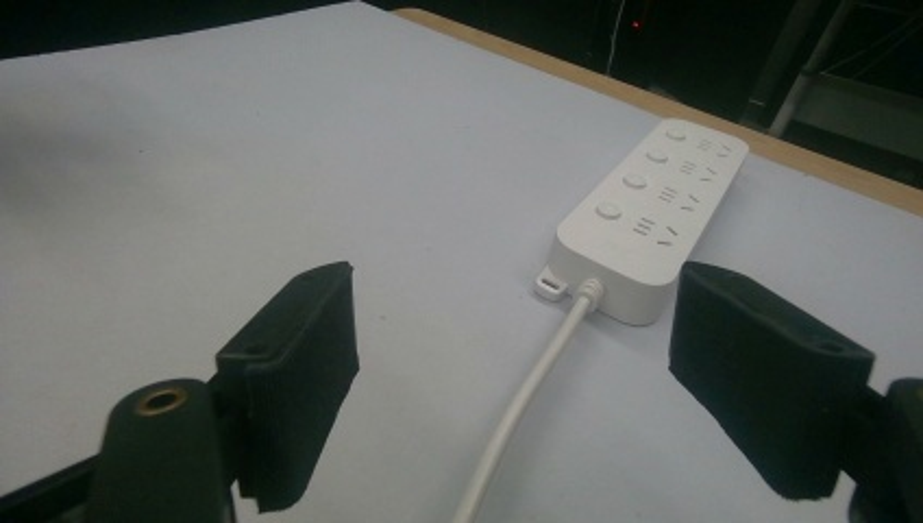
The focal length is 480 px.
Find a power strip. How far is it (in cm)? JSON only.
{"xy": [630, 234], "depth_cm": 25.9}
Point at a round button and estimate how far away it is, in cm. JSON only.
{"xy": [606, 210], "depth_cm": 27.1}
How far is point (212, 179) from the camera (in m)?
0.326
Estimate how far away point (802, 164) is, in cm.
43.8
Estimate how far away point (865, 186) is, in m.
0.416
